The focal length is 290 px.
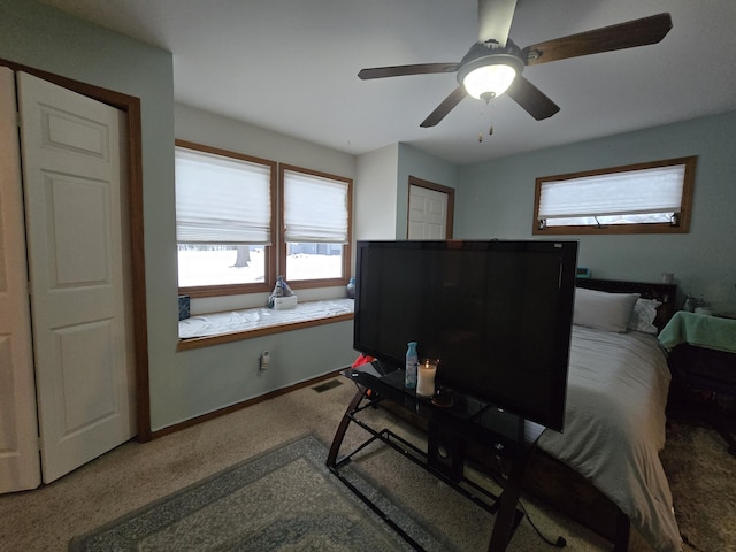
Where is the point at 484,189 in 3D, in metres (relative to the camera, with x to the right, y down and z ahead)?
(1.62, -1.20, 4.02)

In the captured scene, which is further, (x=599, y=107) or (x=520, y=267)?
(x=599, y=107)

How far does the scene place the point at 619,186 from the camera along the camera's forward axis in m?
3.00

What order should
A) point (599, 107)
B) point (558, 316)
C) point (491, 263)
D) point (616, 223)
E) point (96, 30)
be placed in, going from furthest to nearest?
point (616, 223)
point (599, 107)
point (96, 30)
point (491, 263)
point (558, 316)

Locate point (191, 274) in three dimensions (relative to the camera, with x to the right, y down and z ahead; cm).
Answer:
(-169, -2, 279)

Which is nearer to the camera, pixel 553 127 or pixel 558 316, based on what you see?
pixel 558 316

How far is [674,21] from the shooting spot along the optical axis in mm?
1515

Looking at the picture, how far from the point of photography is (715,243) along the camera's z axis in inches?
100

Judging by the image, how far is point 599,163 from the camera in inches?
122

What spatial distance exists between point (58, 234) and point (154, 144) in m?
0.76

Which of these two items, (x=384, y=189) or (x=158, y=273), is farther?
(x=384, y=189)

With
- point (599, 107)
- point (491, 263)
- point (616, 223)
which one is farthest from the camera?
point (616, 223)

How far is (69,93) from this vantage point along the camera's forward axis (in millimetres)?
1561

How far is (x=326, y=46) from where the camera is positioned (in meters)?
1.78

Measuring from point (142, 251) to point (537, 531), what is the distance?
2693 mm

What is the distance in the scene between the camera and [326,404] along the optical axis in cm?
249

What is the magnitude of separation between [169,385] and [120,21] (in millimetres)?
2233

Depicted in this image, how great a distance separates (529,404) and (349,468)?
46.2 inches

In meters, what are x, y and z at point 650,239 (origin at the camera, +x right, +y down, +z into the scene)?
(2.77, -0.36, 2.85)

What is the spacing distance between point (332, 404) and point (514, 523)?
155cm

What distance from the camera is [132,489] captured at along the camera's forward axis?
1572mm

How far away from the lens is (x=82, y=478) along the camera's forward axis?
1634mm

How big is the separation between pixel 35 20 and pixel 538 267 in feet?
8.97
